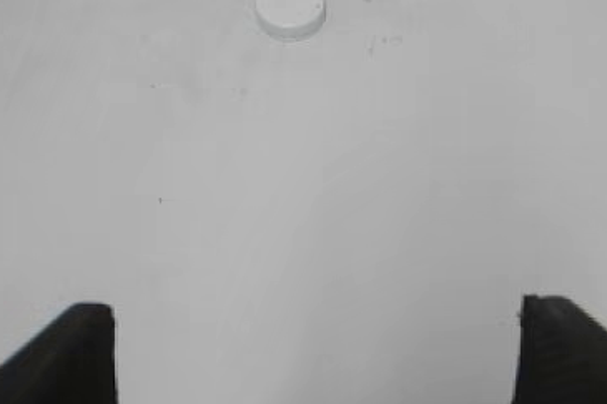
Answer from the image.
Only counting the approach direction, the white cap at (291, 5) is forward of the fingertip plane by 14.3 inches.
